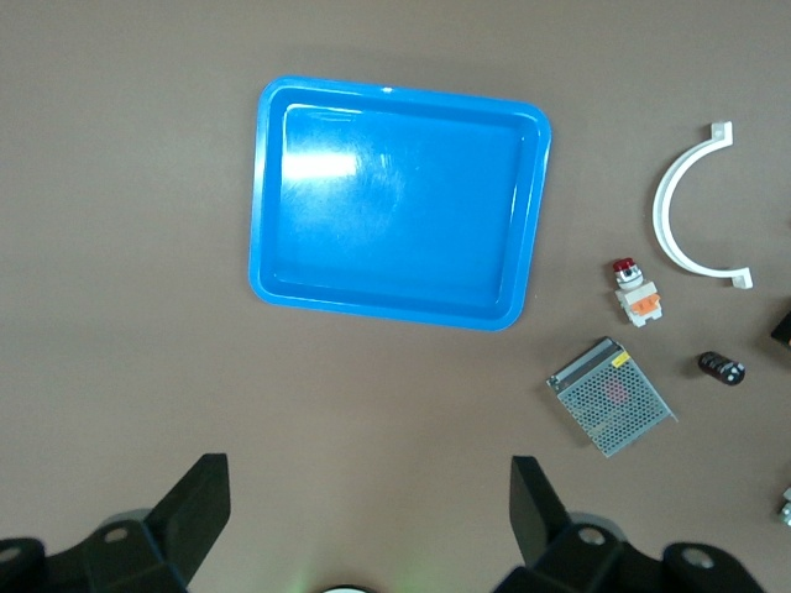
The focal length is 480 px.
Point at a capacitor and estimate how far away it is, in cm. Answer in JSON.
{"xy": [729, 371], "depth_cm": 56.0}
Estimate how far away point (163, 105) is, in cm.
57.0
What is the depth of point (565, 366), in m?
0.621
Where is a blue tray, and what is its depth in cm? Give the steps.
Location: (397, 197)
Edges: (254, 185), (536, 220)
Size in pixels = √((536 - 254)² + (220 - 185)²) = 284 px
Actual size ≈ 33.1 cm
Distance = focal length × actual size / size in pixels = 480 × 33.1 / 284 = 55.9 cm
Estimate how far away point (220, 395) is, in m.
0.642
